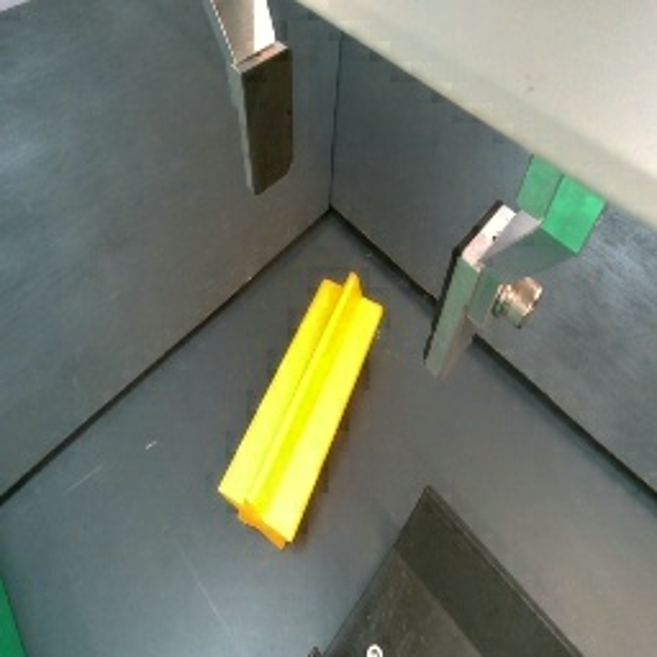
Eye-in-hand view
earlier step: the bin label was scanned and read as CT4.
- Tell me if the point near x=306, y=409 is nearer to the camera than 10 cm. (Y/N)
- N
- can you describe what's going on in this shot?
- a long yellow piece with ridges running along it lies on a dark grey floor near the corner of two dark walls. two metal gripper fingers with flat pads reach in from above, and neither one is holding the piece. there's also a black object at the bottom and bits of green at the edges.
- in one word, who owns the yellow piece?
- unknown
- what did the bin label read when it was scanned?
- it read CT4
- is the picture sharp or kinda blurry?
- it's a bit soft and low-res, but the main shapes are still easy to make out.
